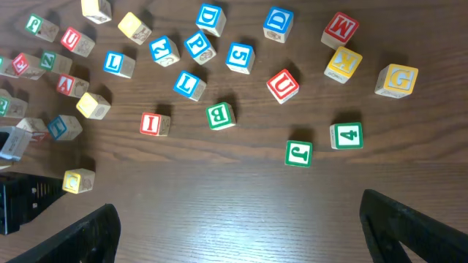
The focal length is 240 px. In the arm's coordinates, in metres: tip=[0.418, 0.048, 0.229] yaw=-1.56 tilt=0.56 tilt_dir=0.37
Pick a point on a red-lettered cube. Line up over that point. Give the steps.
Red-lettered cube: pixel (283, 86)
Where the gripper would land: (269, 172)
Error right in the image ≈ 0.020 m
Error up in the image ≈ 0.109 m
Image right, in the arm's axes = (cos(yaw), sin(yaw)) = (cos(-1.56), sin(-1.56)) = (0.011, -1.000)
Image up, in the arm's axes = (-sin(yaw), cos(yaw)) = (1.000, 0.011)
Move = error right × image right + error up × image up = 0.020 × (0.011, -1.000) + 0.109 × (1.000, 0.011) = (0.109, -0.019) m
Goal = tip + move = (0.418, 0.048) + (0.109, -0.019) = (0.527, 0.029) m
Length of the move = √(0.109² + (-0.019)²) = 0.111 m
Lined up before moving (within 0.02 m)? 0.111 ≥ 0.02, so no
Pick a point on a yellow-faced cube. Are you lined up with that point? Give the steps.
Yellow-faced cube: pixel (345, 61)
Where the gripper would land: (269, 172)
Error right in the image ≈ 0.093 m
Error up in the image ≈ 0.136 m
Image right, in the arm's axes = (cos(yaw), sin(yaw)) = (cos(-1.56), sin(-1.56)) = (0.011, -1.000)
Image up, in the arm's axes = (-sin(yaw), cos(yaw)) = (1.000, 0.011)
Move = error right × image right + error up × image up = 0.093 × (0.011, -1.000) + 0.136 × (1.000, 0.011) = (0.137, -0.092) m
Goal = tip + move = (0.418, 0.048) + (0.137, -0.092) = (0.555, -0.044) m
Length of the move = √(0.137² + (-0.092)²) = 0.165 m
Lined up (within 0.02 m)? 0.165 ≥ 0.02, so no
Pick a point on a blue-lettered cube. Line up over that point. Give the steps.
Blue-lettered cube: pixel (278, 22)
Where the gripper would land: (269, 172)
Error right in the image ≈ 0.016 m
Error up in the image ≈ 0.192 m
Image right, in the arm's axes = (cos(yaw), sin(yaw)) = (cos(-1.56), sin(-1.56)) = (0.011, -1.000)
Image up, in the arm's axes = (-sin(yaw), cos(yaw)) = (1.000, 0.011)
Move = error right × image right + error up × image up = 0.016 × (0.011, -1.000) + 0.192 × (1.000, 0.011) = (0.192, -0.014) m
Goal = tip + move = (0.418, 0.048) + (0.192, -0.014) = (0.610, 0.034) m
Length of the move = √(0.192² + (-0.014)²) = 0.193 m
Lined up before moving (within 0.02 m)? 0.193 ≥ 0.02, so no
